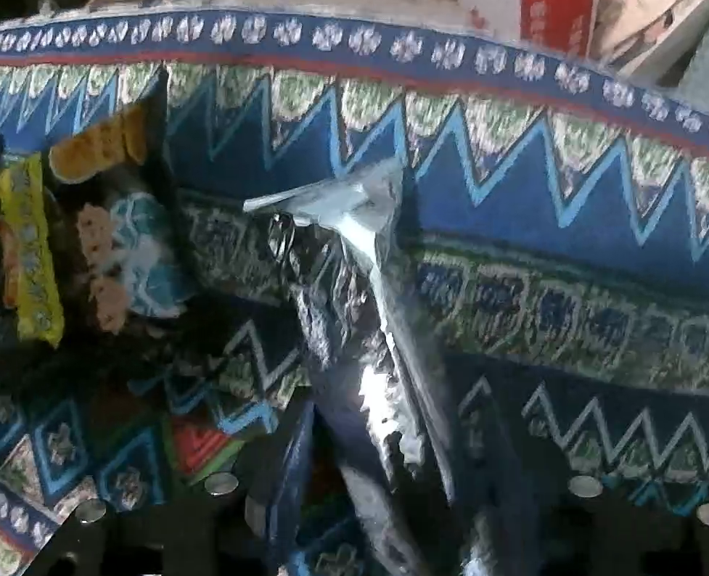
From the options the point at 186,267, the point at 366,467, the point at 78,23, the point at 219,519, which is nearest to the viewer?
the point at 219,519

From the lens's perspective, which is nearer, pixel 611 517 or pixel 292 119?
pixel 611 517

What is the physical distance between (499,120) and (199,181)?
0.331 ft

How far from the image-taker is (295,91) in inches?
5.48

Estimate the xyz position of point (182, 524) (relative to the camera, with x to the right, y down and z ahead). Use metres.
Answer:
(-0.032, 0.042, 0.068)

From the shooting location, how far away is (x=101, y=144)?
0.113m

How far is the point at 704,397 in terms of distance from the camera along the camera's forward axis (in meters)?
0.108

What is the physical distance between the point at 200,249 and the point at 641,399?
148 mm

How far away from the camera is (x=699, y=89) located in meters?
0.431

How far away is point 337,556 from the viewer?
0.115 meters

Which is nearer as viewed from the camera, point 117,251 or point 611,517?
point 611,517

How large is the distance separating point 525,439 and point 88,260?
0.124 m

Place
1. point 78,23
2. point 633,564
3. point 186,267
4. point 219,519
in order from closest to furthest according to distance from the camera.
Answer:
point 633,564, point 219,519, point 186,267, point 78,23

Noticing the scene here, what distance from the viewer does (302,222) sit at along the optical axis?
4.55 inches

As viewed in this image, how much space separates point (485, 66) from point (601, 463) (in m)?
0.129

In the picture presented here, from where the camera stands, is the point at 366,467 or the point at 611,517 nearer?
the point at 611,517

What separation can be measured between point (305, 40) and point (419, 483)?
14.1 centimetres

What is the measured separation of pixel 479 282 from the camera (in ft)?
0.409

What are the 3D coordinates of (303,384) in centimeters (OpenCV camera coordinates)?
(-1.5, 2.8, 12.9)

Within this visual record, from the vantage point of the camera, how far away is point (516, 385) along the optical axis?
4.70 inches

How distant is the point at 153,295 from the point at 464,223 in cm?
9.1

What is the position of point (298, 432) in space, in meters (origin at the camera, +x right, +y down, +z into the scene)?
(-0.013, 0.033, 0.099)

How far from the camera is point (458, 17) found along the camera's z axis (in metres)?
0.625
